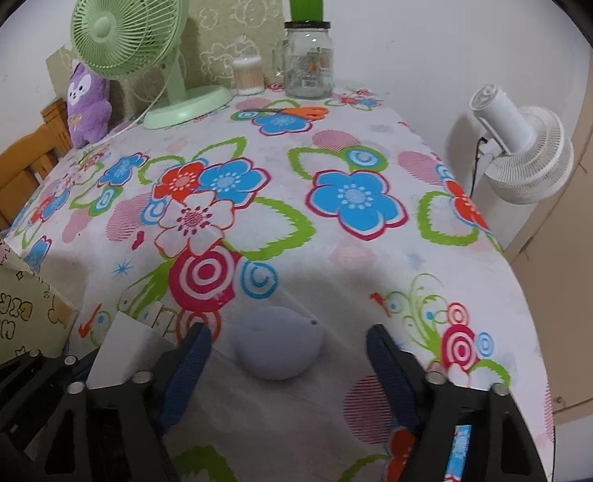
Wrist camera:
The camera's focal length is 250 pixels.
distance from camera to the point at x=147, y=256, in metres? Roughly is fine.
It's 0.16 m away.
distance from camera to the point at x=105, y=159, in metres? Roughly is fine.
It's 0.29 m away.
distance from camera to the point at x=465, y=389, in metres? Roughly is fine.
It's 0.06 m away.
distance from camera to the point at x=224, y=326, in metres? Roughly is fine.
It's 0.13 m away.
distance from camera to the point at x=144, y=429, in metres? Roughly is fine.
It's 0.04 m away.
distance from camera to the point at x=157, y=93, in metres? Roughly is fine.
It's 0.42 m away.
